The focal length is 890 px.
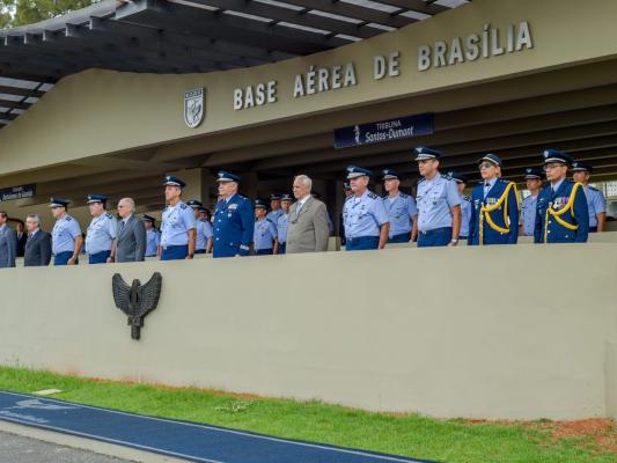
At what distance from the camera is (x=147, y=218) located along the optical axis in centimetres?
1576

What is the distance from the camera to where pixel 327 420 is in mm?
8072

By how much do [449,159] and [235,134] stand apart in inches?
214

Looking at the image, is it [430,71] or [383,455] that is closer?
[383,455]

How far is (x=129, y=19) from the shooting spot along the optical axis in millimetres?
11754

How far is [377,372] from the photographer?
8.33m

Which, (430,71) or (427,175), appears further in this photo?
(430,71)

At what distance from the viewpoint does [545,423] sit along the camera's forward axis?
7118 mm

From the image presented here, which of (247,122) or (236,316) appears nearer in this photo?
(236,316)

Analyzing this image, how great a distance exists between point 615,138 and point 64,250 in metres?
11.0

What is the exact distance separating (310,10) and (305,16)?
0.20 m

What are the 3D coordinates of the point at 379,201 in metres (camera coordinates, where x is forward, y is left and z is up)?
(9.37, -0.75, 0.31)

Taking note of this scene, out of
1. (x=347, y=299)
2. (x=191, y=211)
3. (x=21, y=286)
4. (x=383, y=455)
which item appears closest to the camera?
(x=383, y=455)

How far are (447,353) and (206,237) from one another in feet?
22.0

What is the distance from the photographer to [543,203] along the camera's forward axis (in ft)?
26.7

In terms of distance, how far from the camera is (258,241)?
14.1 m

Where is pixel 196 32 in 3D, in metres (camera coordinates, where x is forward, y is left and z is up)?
(12.50, 1.59, 2.81)

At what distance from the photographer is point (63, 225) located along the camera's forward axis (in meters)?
13.4

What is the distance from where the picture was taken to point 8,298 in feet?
45.6

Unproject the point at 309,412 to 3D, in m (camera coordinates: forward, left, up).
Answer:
(8.42, -0.01, -1.72)

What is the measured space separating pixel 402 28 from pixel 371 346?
6018mm

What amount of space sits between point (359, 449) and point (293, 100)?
8.84 meters

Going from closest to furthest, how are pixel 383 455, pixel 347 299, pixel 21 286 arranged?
pixel 383 455, pixel 347 299, pixel 21 286
